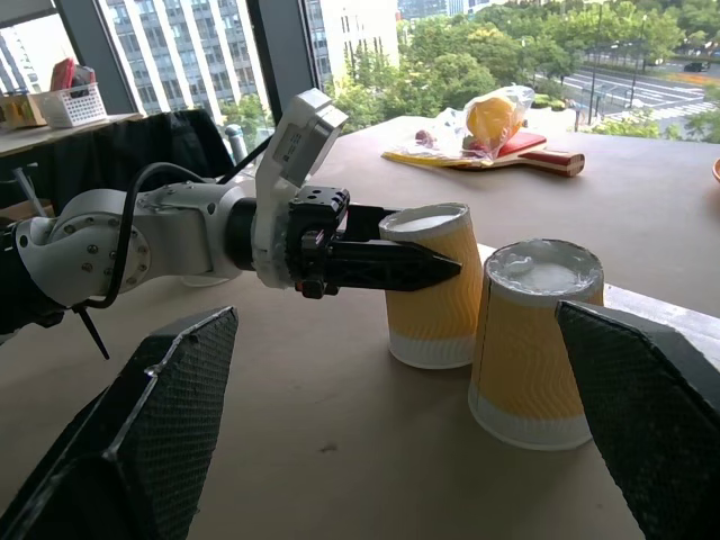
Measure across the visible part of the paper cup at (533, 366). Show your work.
True span ≈ 10.3 cm
Endpoints: (527, 447), (544, 239)
Span in the image = √((544 - 527)² + (447 - 239)²) = 209 px
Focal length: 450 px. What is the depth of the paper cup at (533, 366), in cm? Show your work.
Depth = focal length · true span / span in the image = 450 · 10.3 / 209 = 22.2 cm
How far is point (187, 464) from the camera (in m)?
0.07
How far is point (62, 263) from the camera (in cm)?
26.6
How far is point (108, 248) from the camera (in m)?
0.27
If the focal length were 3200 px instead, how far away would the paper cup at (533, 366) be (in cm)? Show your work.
Depth = focal length · true span / span in the image = 3200 · 10.3 / 209 = 157.7 cm
